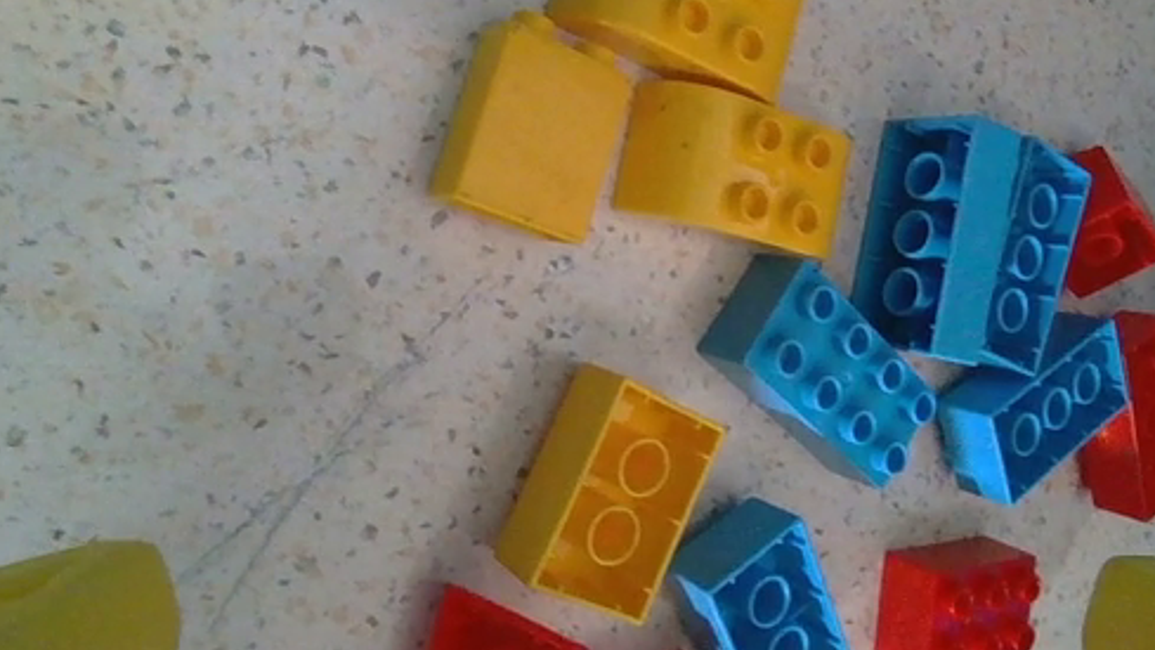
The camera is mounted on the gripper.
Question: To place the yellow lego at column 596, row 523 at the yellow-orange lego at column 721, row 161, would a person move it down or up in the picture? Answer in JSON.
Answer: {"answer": "up"}

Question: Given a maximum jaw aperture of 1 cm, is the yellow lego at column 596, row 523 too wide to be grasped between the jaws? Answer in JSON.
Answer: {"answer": true}

